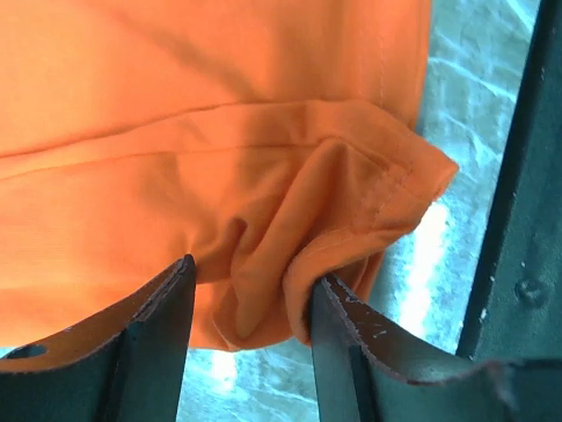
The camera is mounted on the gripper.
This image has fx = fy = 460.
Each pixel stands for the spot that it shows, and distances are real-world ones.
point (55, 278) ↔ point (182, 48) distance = 10 centimetres.
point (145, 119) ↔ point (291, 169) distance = 5 centimetres.
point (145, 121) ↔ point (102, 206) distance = 4 centimetres.
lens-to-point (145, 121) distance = 16 centimetres.
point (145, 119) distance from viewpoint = 16 centimetres.
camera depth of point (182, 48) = 15 centimetres.
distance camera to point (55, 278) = 17 centimetres.
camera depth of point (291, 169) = 15 centimetres.
